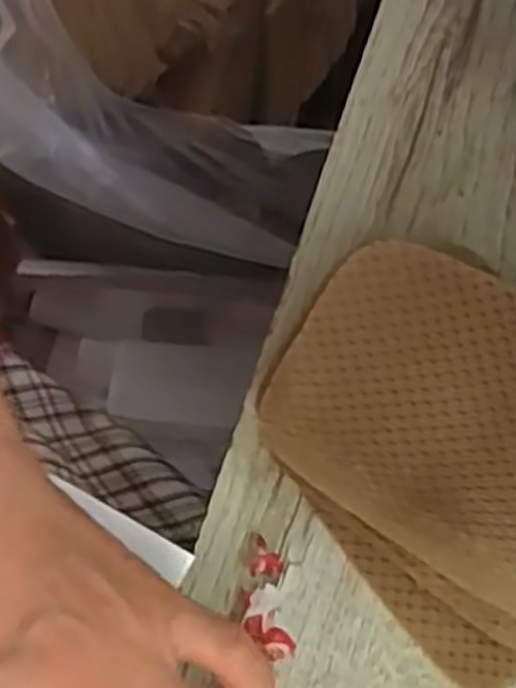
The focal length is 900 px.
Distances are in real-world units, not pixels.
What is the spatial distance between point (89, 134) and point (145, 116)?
0.062 metres

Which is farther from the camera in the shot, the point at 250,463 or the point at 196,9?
the point at 196,9

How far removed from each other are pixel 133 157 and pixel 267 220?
0.092 metres

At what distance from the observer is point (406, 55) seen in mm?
386

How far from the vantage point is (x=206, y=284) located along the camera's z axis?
845mm

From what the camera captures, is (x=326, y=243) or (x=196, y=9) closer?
(x=326, y=243)

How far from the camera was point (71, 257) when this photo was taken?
86.0 centimetres

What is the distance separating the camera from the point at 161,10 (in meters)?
0.605

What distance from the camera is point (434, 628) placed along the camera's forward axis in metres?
0.298

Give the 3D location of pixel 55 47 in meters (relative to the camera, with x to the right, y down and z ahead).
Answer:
(-0.117, -0.171, 0.567)

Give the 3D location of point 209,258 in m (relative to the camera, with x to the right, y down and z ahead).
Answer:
(-0.042, -0.073, 0.823)

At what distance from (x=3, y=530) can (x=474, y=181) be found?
0.226 meters

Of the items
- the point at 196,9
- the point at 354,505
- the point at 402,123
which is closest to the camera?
the point at 354,505

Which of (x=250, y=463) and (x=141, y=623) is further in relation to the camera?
(x=250, y=463)

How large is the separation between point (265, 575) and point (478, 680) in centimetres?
8.1

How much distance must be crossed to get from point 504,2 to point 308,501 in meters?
0.233

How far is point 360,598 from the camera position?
0.305 metres

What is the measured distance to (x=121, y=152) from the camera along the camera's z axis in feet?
1.940

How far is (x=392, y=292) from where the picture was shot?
302mm

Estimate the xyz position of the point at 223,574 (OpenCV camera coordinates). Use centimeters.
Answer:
(-1.2, 8.0, 31.0)

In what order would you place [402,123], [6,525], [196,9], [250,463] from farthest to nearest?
[196,9]
[402,123]
[250,463]
[6,525]

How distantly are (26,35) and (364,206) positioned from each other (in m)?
0.305

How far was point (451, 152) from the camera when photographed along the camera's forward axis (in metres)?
0.368
